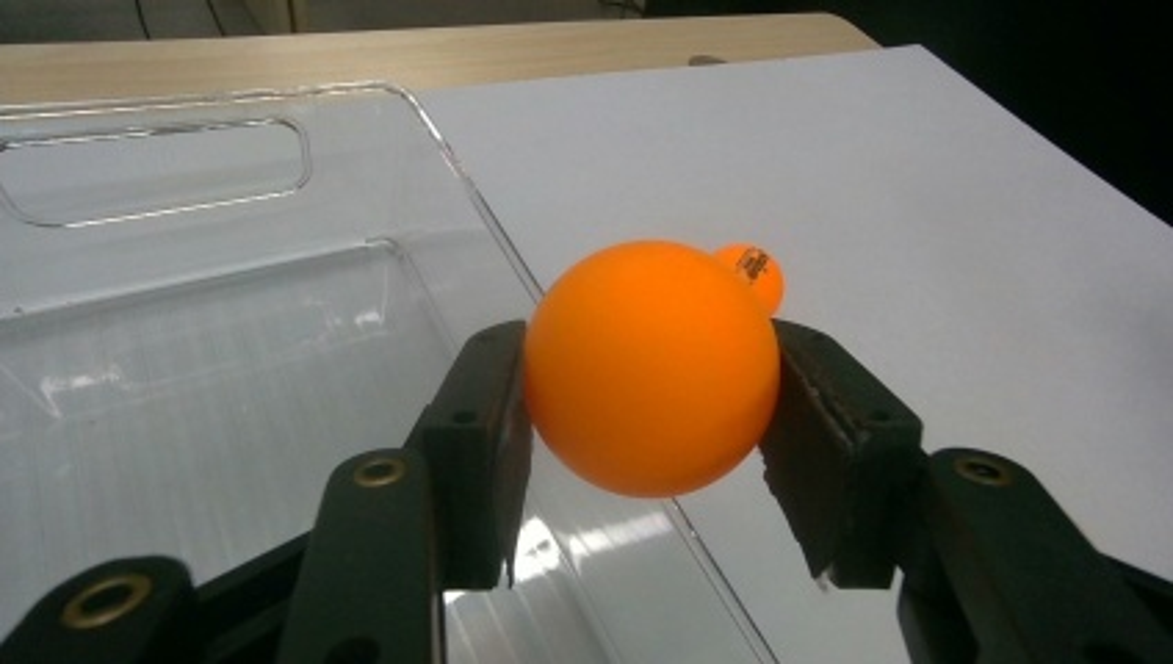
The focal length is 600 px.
Query: Judging by the image, how wide do you think the orange ball is? Roughly is fine.
Result: About 3 cm, judging by the image.
Query: Estimate the distance from the camera to the orange ball. Roughly is fine.
Result: 7 cm from the camera.
